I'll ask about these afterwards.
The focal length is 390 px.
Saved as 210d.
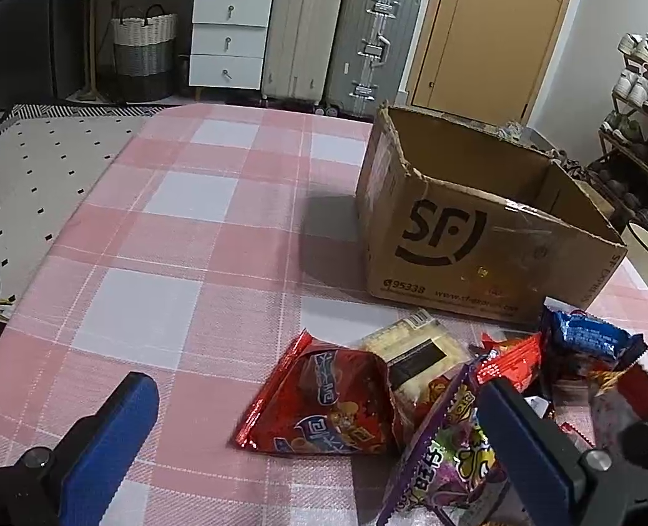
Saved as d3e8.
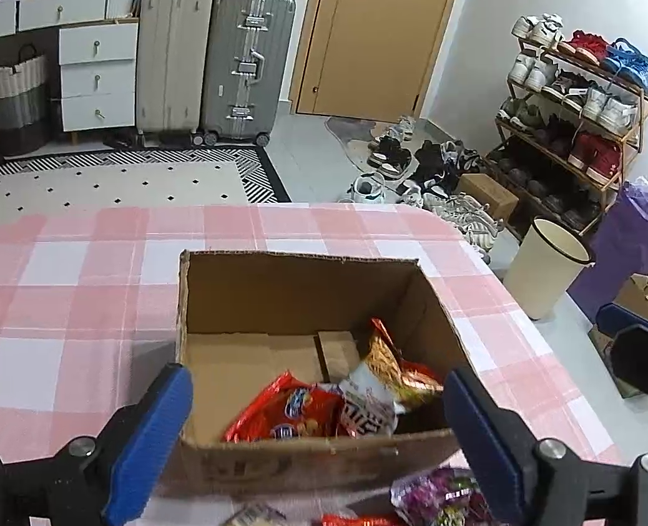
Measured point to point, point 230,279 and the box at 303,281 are 70 mm apart.
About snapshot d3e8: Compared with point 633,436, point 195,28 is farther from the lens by 433 mm.
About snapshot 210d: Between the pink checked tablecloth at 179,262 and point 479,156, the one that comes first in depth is the pink checked tablecloth at 179,262.
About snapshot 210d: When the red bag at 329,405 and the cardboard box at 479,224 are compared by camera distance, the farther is the cardboard box.
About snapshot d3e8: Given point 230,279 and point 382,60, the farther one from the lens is point 382,60.
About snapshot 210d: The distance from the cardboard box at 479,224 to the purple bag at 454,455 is 168 mm.
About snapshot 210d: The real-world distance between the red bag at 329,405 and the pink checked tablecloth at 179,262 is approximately 198 mm.
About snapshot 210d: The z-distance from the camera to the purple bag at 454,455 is 191 mm.
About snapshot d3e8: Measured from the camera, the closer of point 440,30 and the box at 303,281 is the box at 303,281.
